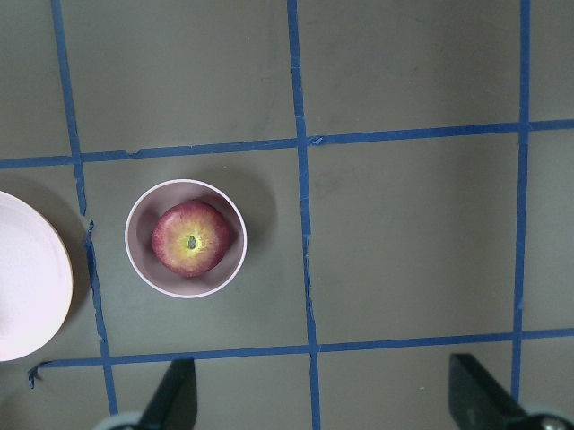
How far the fingers are from the apple? A rough figure will do.
0.26 m

How far the fingers are from the plate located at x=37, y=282? A rough figure will do.
0.43 m

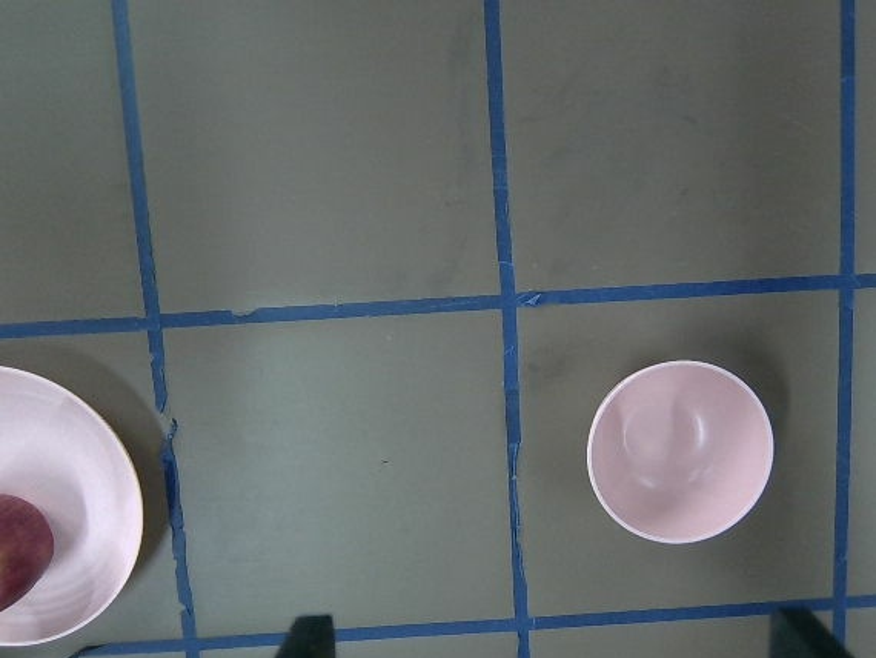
How far the fingers are from the bowl located at x=681, y=446? A rough figure will do.
0.37 m

How far the fingers are from the apple? A rough figure will do.
0.45 m

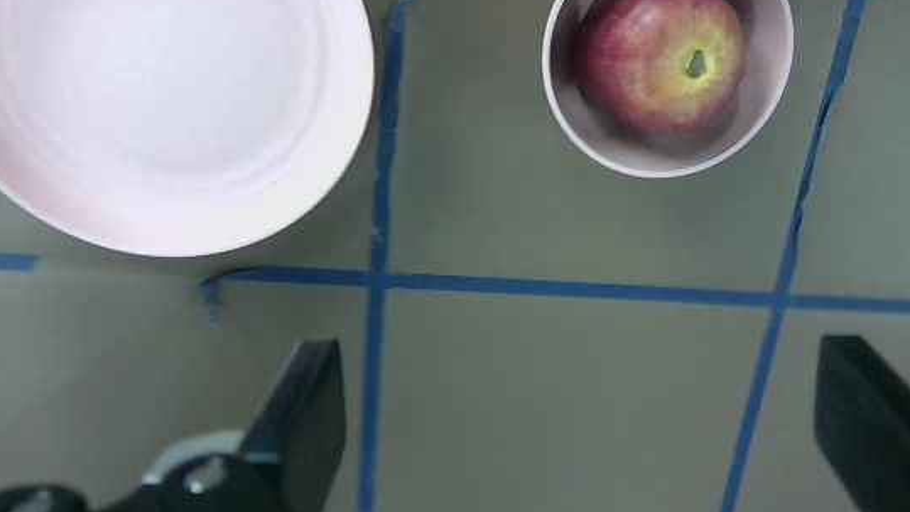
How far the fingers are from the plate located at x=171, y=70? A rough figure will do.
0.30 m

How far the fingers are from the apple? A rough figure will do.
0.22 m

